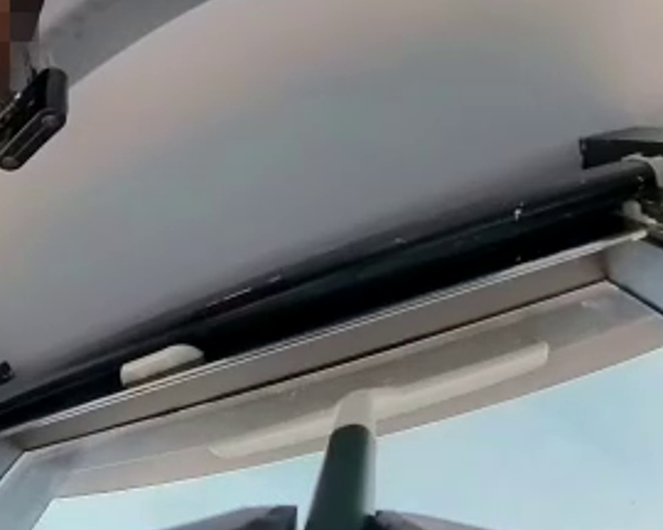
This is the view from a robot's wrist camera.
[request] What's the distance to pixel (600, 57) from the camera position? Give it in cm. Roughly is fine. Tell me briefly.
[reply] Pixel (600, 57) lies at roughly 31 centimetres from the camera.
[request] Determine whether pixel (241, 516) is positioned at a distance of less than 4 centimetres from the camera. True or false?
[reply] false
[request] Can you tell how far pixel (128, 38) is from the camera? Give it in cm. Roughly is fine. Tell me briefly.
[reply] From the lens, pixel (128, 38) is about 33 centimetres away.
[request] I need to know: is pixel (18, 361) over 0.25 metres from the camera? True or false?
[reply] true
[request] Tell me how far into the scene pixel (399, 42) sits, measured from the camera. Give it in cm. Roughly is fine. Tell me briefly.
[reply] The camera is separated from pixel (399, 42) by 33 centimetres.
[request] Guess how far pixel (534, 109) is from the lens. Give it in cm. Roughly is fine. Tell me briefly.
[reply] Pixel (534, 109) appears at a camera distance of 33 centimetres.
